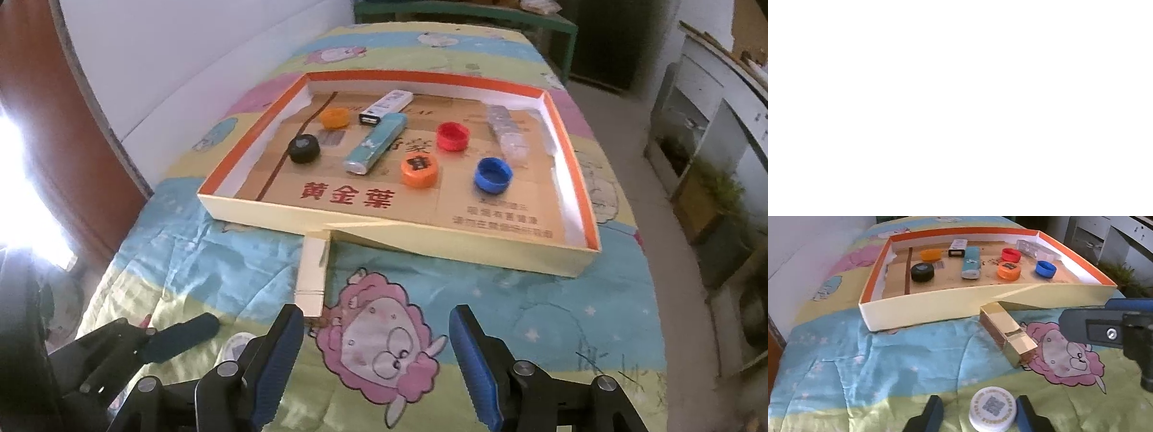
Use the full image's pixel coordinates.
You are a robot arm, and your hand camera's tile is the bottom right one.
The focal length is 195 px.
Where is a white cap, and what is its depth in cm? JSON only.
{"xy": [992, 414], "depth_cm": 11.2}
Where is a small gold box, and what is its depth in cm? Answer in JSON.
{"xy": [1009, 336], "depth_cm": 14.6}
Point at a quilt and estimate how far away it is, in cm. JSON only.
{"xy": [886, 369], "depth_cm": 13.7}
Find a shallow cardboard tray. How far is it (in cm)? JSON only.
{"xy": [918, 309], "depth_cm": 15.8}
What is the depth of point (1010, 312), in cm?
18.7
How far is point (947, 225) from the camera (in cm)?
44.2
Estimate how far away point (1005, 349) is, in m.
0.151
